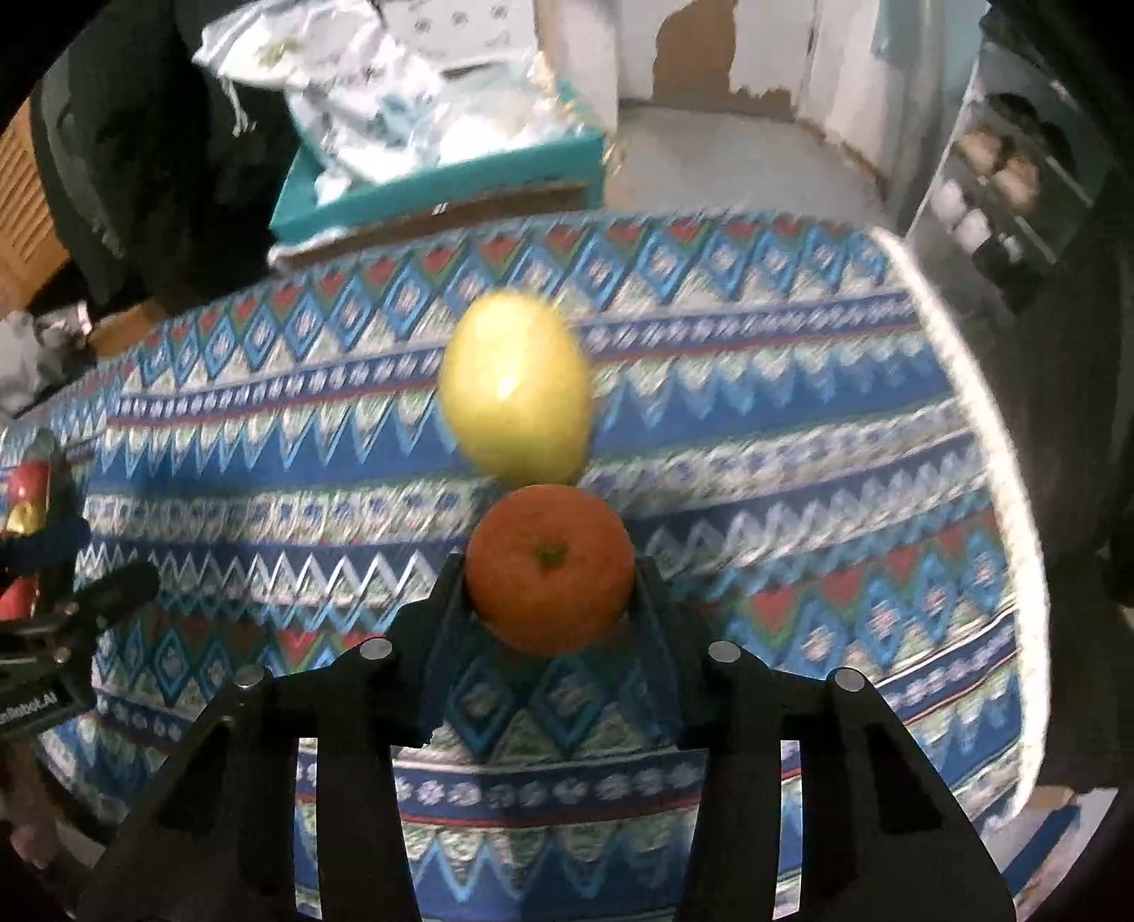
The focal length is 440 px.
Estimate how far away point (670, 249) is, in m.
0.223
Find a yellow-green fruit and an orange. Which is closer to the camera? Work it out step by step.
Yellow-green fruit: pixel (514, 389), depth ≈ 15.1 cm
Orange: pixel (549, 558), depth ≈ 9.7 cm
Comparison: 9.7 < 15.1
Closer: orange
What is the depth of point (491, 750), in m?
0.146
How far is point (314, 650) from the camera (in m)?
0.169
